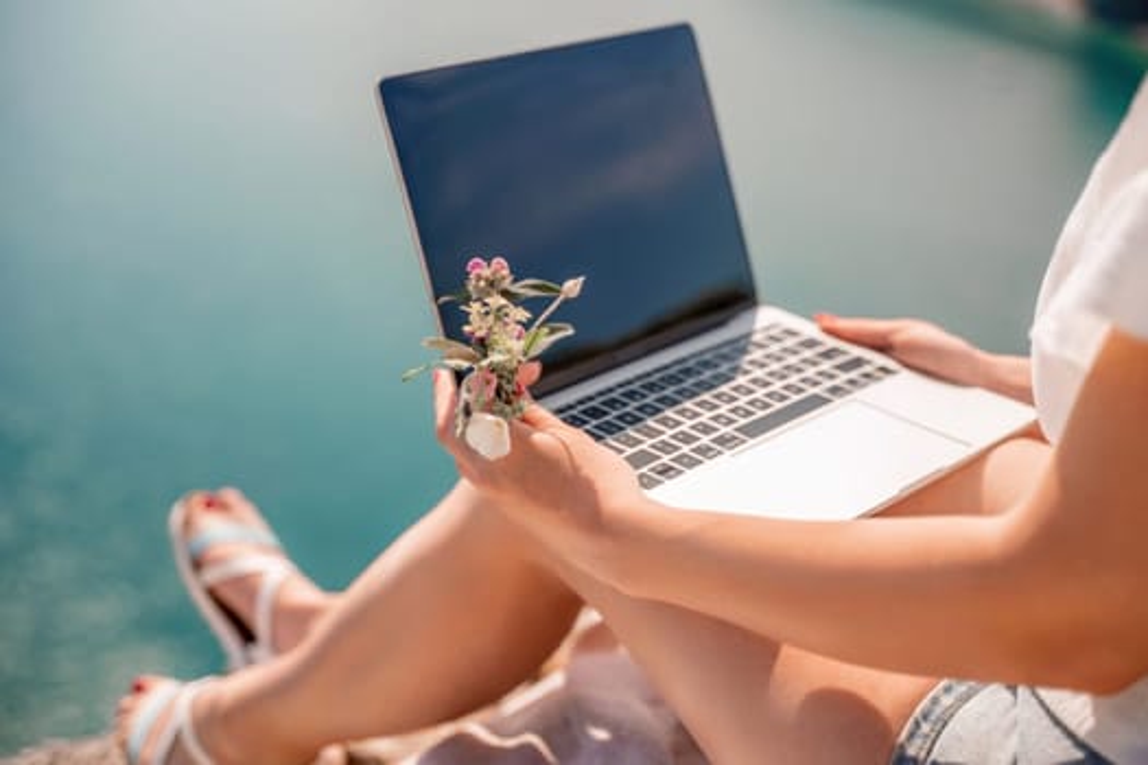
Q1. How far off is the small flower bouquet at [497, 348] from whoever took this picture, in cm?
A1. 77.8 cm from the camera.

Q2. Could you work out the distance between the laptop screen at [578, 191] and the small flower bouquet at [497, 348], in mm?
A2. Roughly 204 mm.

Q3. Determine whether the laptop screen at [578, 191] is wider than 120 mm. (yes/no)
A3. Yes

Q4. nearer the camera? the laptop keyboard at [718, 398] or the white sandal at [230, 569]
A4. It looks like the laptop keyboard is nearer.

